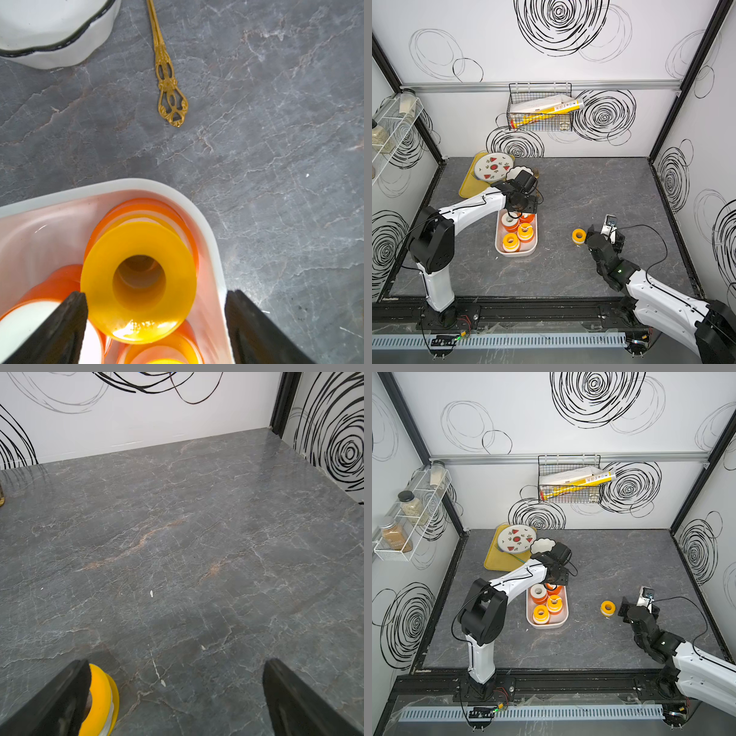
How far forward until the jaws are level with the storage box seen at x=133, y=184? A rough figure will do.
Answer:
Looking down the gripper's axis, the fingertips are behind the storage box seen at x=133, y=184 by 4 centimetres.
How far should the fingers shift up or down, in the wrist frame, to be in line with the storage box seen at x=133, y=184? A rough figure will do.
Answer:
In the gripper's frame, the storage box seen at x=133, y=184 sits relative to its pointing line, up or down, at 4 centimetres up.
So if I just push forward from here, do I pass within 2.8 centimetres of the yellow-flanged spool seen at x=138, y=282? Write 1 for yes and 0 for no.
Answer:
1
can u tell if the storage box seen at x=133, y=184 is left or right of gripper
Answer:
From the hand's current position, the storage box seen at x=133, y=184 is to the left.
